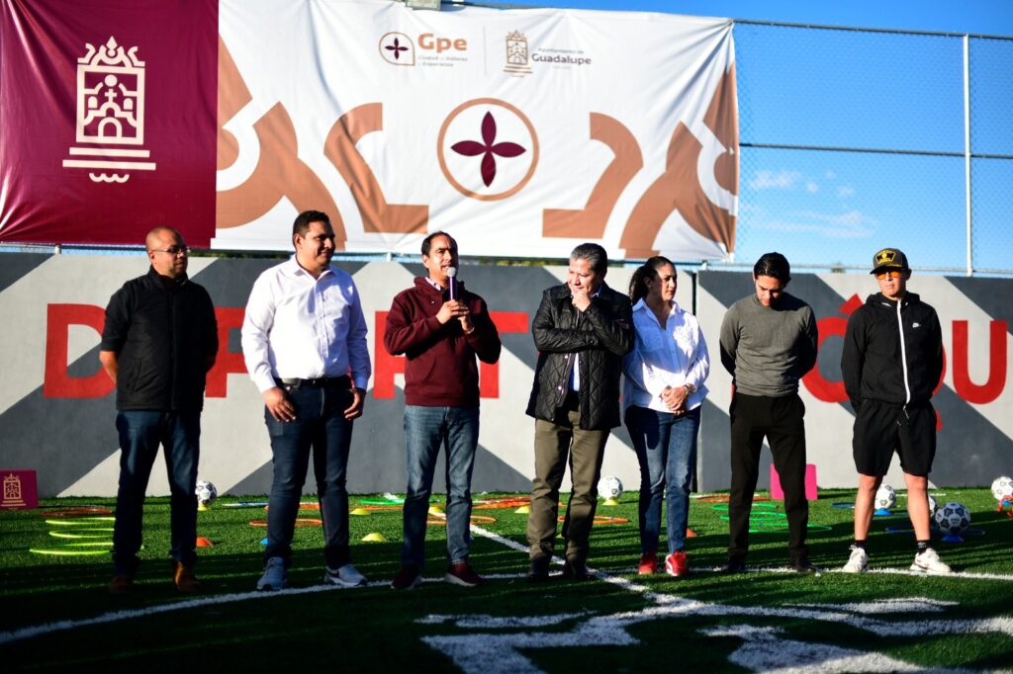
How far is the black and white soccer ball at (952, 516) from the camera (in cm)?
798.4
